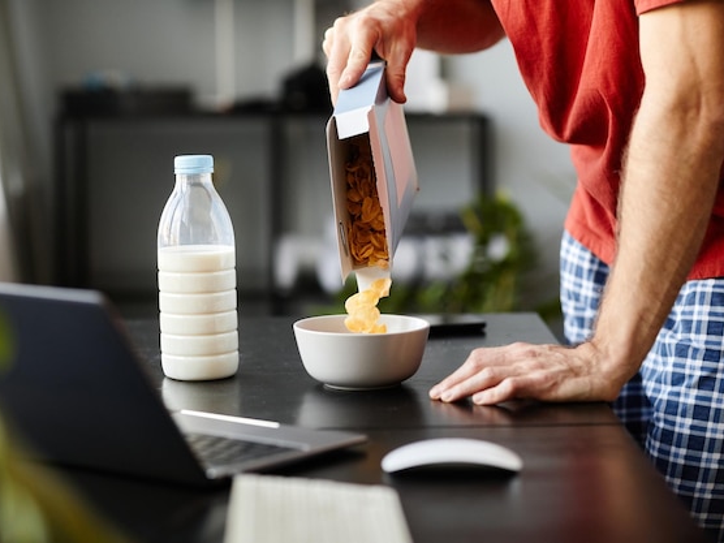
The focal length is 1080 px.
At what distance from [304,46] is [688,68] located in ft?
11.2

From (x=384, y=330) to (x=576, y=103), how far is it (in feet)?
1.48

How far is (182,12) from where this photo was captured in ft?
14.6

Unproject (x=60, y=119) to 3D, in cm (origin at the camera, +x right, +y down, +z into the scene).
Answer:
(-116, -59, 415)

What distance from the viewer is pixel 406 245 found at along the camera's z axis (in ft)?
13.2

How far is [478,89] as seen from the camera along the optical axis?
4.47 meters

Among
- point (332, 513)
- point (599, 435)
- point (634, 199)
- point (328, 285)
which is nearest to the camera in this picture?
point (332, 513)

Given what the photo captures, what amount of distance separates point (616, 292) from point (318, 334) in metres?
0.35

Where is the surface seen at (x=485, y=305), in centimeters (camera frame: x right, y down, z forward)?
(44, 12, 383)

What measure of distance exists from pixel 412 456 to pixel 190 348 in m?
0.45

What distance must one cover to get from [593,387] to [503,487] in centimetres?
34

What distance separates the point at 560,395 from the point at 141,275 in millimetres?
3634

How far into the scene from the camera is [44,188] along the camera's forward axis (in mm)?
4412

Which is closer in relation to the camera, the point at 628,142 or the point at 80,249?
the point at 628,142

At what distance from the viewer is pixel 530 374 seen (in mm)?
1134

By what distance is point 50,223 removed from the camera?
437 cm

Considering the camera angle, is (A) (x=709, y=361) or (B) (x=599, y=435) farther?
(A) (x=709, y=361)

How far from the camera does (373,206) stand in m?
1.22

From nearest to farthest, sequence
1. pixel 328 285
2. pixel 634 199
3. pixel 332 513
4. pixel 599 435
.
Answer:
1. pixel 332 513
2. pixel 599 435
3. pixel 634 199
4. pixel 328 285

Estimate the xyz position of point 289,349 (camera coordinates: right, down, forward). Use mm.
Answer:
(-96, 103, 1429)

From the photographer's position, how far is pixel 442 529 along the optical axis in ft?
2.45

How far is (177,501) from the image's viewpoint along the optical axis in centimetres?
79

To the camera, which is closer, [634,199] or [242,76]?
[634,199]
